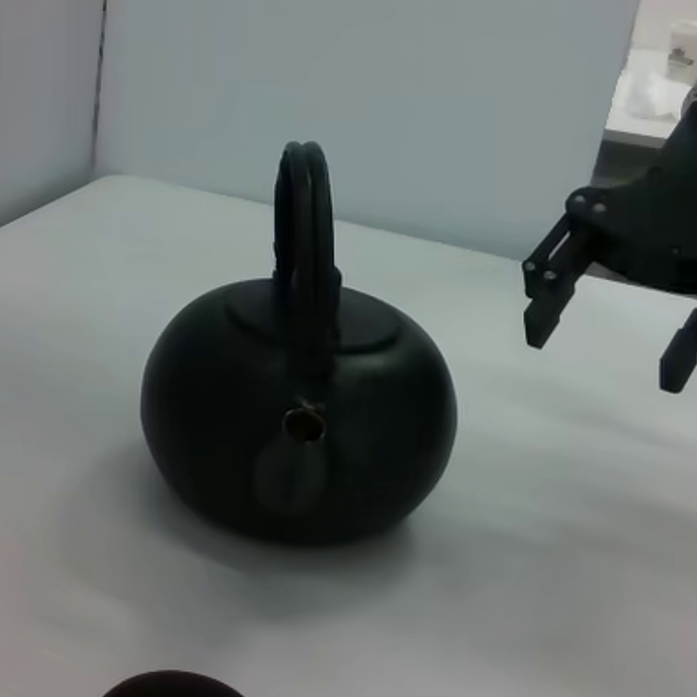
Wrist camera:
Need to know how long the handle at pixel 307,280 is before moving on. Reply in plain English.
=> 83 millimetres or so.
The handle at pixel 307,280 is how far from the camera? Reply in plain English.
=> It's 404 millimetres away.
